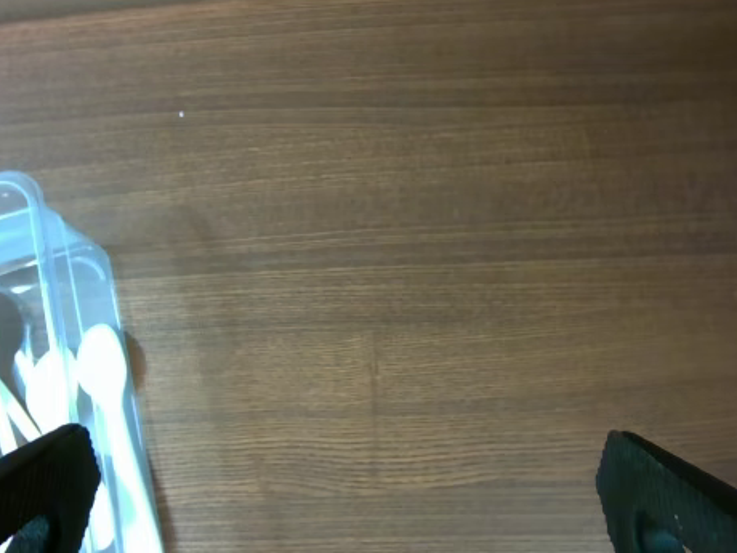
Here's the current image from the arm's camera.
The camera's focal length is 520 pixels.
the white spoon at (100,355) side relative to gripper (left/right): left
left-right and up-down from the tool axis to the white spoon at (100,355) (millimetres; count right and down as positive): (-164, 126)
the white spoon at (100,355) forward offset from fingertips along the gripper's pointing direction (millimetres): 213
